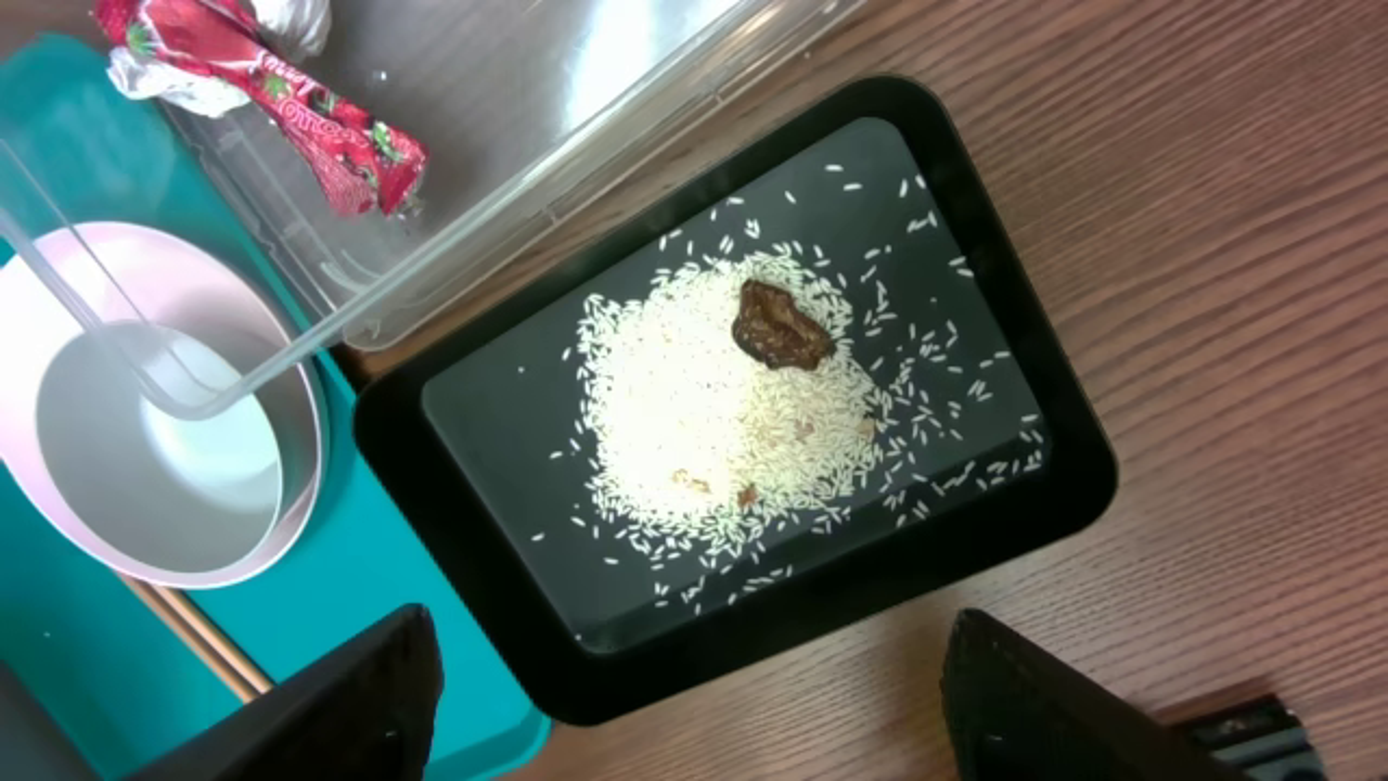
(1) Between the two, the brown scrap @ (784, 322) and the black tray @ (1020, 469), which is the larger?
Solution: In real life, the black tray.
(2) 0.079 m of clearance, enough for the black tray @ (1020, 469)?
Solution: No
(3) width of the brown scrap @ (784, 322)? Round it.
Solution: Somewhere near 0.03 m.
